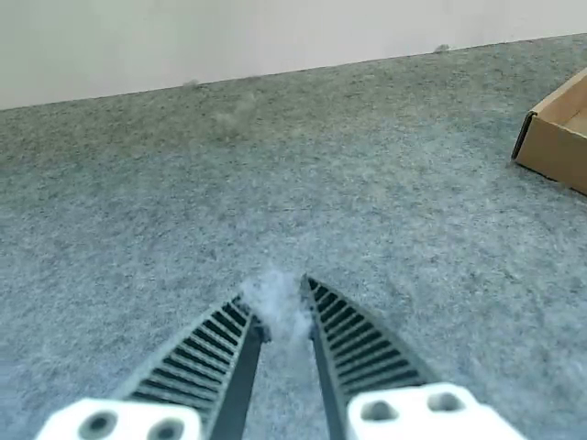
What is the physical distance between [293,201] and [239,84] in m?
0.189

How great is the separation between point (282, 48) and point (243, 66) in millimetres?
43

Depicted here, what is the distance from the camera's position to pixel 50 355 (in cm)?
22.1

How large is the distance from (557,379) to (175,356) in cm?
18.5

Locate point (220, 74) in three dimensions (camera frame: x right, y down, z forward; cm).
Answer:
(-7.4, -14.7, 42.9)

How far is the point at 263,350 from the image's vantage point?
0.213 m

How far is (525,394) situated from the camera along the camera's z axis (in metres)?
0.189

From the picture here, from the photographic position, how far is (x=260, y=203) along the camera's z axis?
296 millimetres

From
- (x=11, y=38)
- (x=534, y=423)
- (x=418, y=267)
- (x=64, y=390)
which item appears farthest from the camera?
(x=11, y=38)

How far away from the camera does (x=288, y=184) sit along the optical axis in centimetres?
30.7

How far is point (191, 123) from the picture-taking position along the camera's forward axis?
1.249ft

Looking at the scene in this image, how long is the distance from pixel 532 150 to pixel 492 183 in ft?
0.115

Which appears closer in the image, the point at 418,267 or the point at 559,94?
the point at 418,267

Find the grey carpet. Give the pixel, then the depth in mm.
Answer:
[276,165], 326 mm

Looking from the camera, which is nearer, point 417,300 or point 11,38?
point 417,300

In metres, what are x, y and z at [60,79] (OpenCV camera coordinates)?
(-0.230, -0.136, 0.411)

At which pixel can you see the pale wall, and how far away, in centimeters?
[184, 38], 39.8 centimeters

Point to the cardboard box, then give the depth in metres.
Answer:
[555,137], 0.271 metres

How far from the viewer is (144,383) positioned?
86 mm

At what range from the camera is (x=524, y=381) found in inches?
7.62
